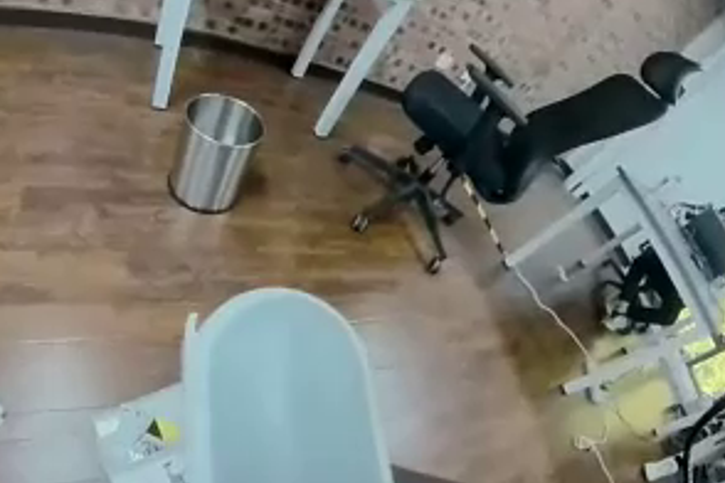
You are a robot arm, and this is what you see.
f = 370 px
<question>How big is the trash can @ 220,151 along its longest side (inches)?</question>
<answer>14.6 in</answer>
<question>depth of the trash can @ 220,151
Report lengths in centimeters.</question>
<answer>96.8 cm</answer>
